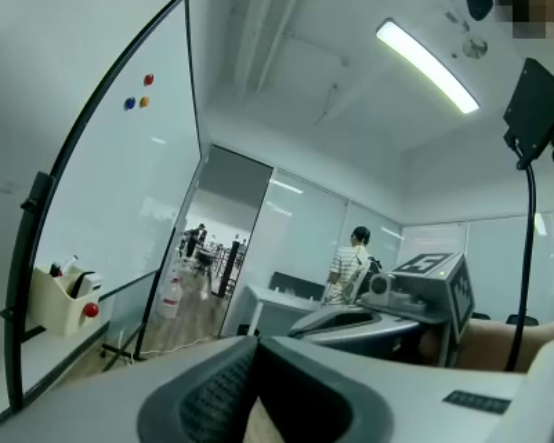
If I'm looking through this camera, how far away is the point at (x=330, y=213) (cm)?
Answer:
288
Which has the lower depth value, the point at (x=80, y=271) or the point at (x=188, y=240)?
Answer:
point at (x=80, y=271)
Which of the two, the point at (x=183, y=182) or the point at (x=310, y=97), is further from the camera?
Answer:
point at (x=310, y=97)
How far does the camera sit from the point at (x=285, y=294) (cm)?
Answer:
256
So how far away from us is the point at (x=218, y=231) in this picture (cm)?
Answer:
254
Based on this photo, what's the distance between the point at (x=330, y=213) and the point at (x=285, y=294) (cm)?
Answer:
127
